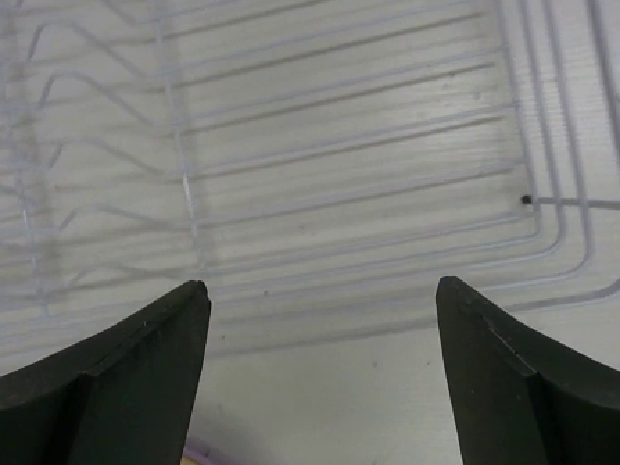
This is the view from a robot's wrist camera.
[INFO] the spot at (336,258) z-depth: 329mm
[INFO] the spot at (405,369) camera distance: 326mm
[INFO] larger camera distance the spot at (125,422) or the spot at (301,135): the spot at (301,135)
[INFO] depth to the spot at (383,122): 317mm
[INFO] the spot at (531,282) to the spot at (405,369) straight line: 90mm
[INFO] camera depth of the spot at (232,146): 337mm
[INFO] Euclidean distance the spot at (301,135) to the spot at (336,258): 77mm
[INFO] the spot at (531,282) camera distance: 306mm
